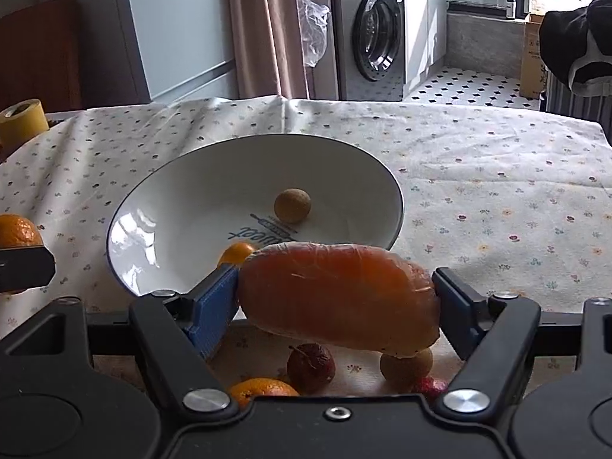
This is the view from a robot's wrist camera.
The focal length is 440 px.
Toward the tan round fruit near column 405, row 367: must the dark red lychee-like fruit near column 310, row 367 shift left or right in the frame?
Right
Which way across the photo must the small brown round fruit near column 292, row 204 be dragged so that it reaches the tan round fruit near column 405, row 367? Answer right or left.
Right
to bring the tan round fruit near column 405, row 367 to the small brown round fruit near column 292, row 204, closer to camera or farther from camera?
Farther
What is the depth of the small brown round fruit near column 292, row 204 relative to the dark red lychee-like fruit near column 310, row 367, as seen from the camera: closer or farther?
Farther
